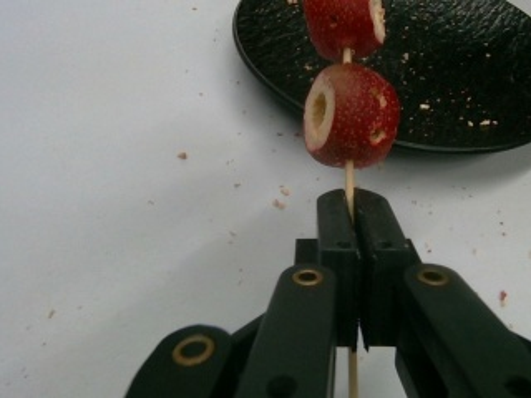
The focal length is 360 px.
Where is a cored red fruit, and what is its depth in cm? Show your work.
Pixel: (352, 103)
Edges: (351, 63), (351, 160)
Span in pixels = 160 - 63 = 97 px
True span ≈ 2.5 cm
Depth = focal length × true span / span in pixels = 360 × 2.5 / 97 = 9.3 cm
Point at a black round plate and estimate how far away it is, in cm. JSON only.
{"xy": [473, 65], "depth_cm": 23.4}
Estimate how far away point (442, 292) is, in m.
0.066
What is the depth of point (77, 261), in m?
0.139
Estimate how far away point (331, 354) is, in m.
0.053
